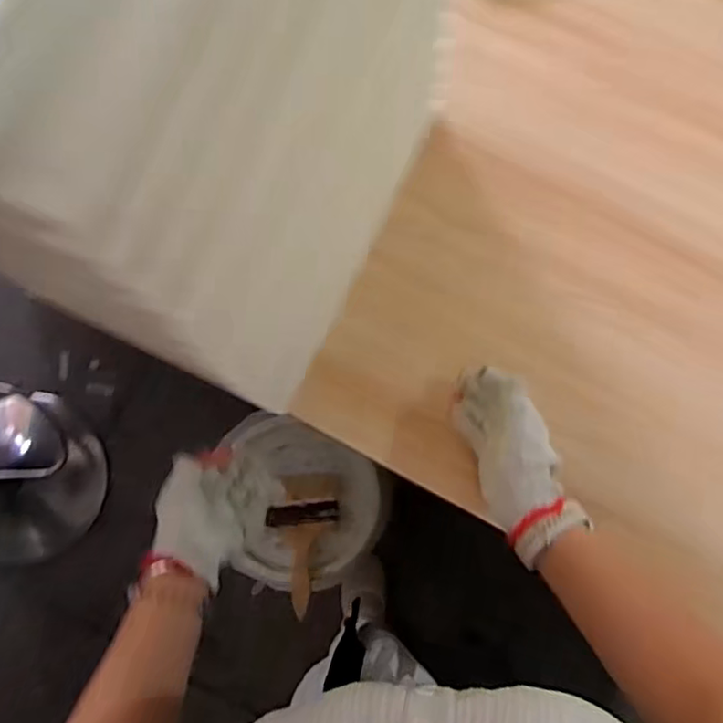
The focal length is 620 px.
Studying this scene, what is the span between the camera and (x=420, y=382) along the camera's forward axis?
609 millimetres

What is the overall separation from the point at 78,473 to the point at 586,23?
124.2 centimetres

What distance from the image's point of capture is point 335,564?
0.902 metres

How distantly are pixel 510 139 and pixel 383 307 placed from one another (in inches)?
10.15

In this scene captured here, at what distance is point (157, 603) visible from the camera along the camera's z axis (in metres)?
0.509

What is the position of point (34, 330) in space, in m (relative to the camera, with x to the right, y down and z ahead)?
(-0.777, -0.073, 1.485)

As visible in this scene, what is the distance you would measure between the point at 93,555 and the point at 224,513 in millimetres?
984

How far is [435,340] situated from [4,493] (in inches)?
43.17

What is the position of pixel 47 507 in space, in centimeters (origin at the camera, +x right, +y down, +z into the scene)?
(-66.3, 30.8, 132.1)

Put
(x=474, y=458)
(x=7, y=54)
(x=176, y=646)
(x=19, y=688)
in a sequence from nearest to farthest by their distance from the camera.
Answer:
(x=7, y=54) → (x=176, y=646) → (x=474, y=458) → (x=19, y=688)

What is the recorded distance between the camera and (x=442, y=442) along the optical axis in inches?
23.69

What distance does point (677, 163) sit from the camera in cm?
68.2

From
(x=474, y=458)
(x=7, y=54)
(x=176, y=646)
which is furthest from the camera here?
(x=474, y=458)

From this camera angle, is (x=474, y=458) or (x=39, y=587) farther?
(x=39, y=587)

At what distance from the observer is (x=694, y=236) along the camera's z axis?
0.676 metres

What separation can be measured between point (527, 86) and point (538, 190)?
0.114m

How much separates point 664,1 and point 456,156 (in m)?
0.292

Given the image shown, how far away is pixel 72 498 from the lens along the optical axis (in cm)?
134.5

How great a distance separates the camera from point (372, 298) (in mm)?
597

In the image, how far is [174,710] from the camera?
0.496 m

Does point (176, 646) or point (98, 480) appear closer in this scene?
point (176, 646)

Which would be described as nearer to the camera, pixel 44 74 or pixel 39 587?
pixel 44 74

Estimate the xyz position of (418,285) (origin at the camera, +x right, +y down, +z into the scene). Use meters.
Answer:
(0.056, -0.075, 0.611)
